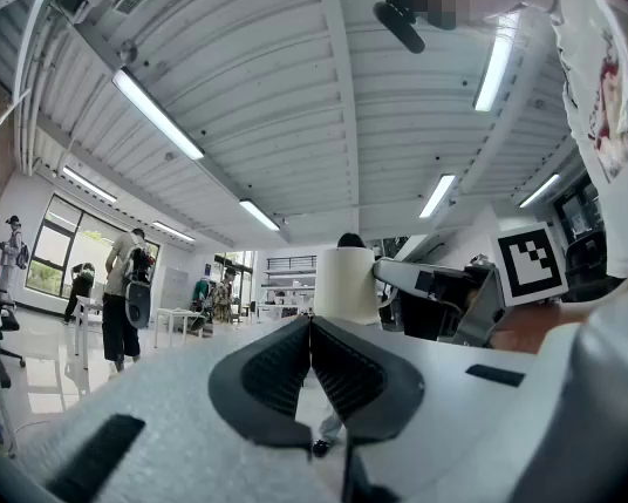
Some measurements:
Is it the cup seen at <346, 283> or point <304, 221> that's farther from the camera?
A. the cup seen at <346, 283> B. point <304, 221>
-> B
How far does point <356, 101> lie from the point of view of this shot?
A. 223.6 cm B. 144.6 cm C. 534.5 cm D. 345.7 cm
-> B
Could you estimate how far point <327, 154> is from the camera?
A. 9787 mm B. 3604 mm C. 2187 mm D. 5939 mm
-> C
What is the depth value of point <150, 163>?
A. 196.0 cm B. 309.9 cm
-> A
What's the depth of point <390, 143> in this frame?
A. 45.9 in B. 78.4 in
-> B
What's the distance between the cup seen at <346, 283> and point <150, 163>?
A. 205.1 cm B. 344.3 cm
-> B
